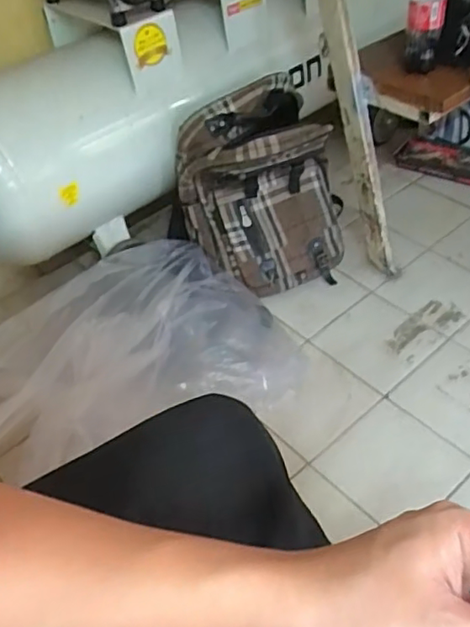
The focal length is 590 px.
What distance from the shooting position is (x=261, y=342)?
3.418 ft

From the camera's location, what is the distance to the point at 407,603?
226mm

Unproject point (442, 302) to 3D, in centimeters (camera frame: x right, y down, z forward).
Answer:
(41.4, -2.2, 114.6)

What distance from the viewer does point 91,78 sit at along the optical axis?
1.09 metres

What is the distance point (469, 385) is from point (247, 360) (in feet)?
1.31

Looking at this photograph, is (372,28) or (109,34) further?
(372,28)

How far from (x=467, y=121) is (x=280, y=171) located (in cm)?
56.9

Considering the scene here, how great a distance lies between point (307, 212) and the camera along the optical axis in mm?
1205

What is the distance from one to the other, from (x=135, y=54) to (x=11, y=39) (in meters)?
0.44

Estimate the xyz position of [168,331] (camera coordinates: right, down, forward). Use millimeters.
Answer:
(-108, 30, 970)

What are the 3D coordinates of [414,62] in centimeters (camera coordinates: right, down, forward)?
(31.0, -43.3, 100.5)

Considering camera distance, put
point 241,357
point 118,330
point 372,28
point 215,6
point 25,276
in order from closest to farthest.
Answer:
point 118,330 → point 241,357 → point 215,6 → point 372,28 → point 25,276

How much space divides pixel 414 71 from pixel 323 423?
629 millimetres

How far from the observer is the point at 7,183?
1067 millimetres

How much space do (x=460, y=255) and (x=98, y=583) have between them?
3.745ft

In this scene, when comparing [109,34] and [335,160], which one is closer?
[109,34]

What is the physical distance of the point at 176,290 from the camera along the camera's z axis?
3.428 feet

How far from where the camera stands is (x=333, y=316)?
1.18 meters

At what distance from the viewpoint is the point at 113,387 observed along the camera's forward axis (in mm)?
804

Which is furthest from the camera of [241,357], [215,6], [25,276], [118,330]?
[25,276]

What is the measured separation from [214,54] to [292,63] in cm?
19.7

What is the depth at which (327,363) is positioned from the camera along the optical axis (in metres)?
1.09

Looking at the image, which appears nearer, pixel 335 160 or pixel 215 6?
pixel 215 6
